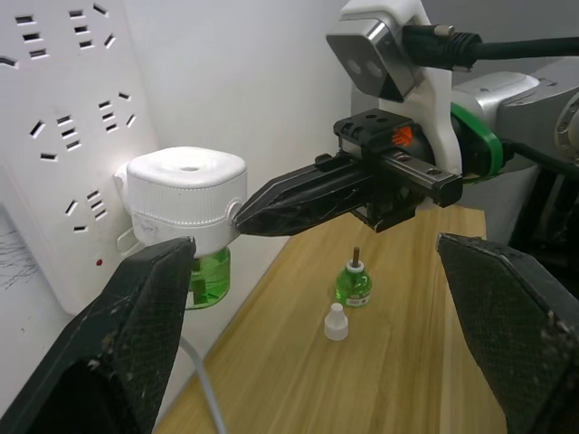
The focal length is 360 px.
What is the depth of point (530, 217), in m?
0.90
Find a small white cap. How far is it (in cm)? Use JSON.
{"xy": [335, 322], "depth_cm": 38.3}
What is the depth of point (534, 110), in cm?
20.1
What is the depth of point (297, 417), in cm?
32.4
